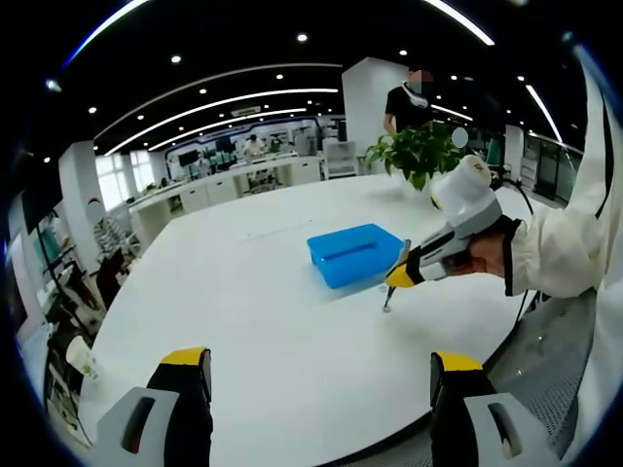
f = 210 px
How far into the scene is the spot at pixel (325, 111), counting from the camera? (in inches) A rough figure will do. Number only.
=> 190
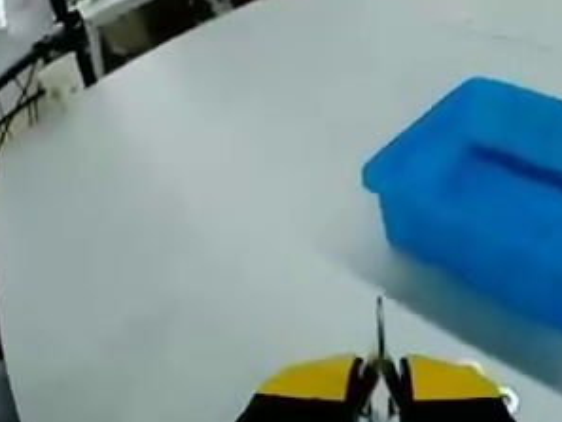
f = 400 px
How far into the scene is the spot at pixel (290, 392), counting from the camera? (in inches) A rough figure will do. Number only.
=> 3
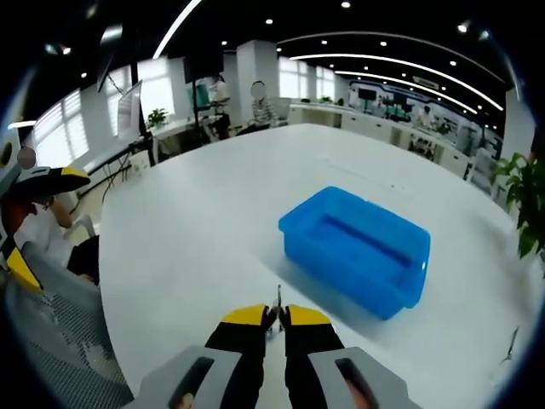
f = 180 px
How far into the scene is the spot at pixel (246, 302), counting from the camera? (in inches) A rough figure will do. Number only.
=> 7
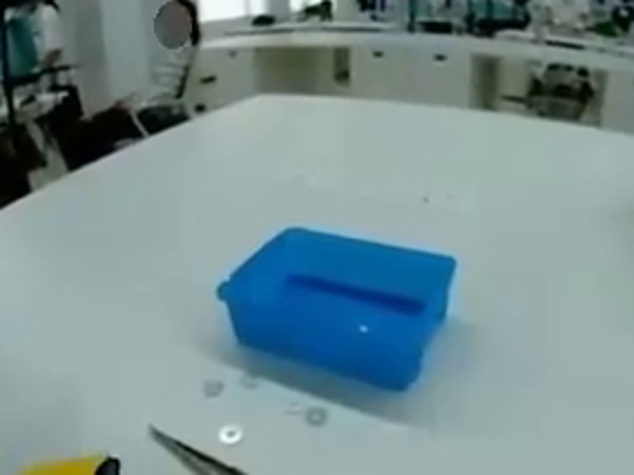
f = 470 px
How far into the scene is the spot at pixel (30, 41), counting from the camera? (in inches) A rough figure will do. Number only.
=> 59
